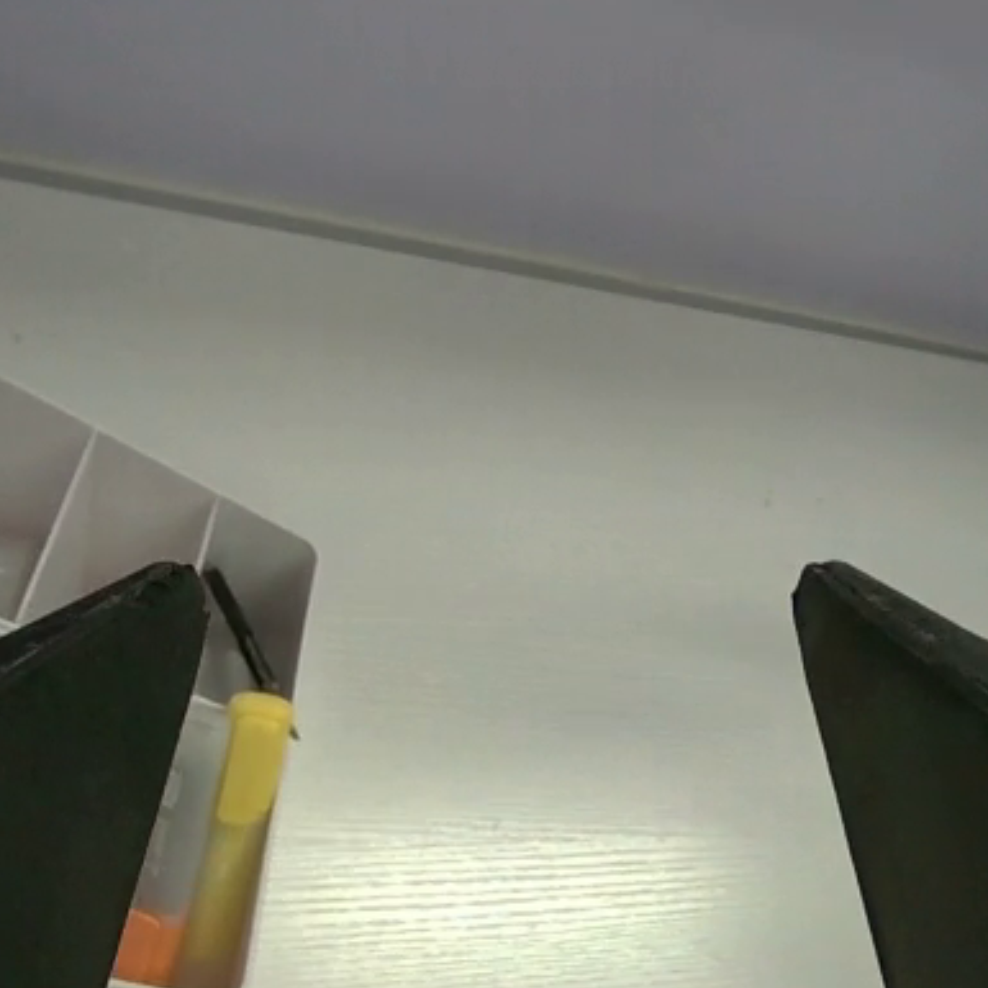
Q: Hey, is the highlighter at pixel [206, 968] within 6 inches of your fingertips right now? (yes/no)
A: No
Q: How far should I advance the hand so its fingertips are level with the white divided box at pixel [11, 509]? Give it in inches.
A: 6.3 inches
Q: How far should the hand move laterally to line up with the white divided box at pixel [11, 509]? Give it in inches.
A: Left by 8.0 inches
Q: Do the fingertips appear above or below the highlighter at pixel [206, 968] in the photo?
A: Above
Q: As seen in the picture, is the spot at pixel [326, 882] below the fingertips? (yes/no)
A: Yes
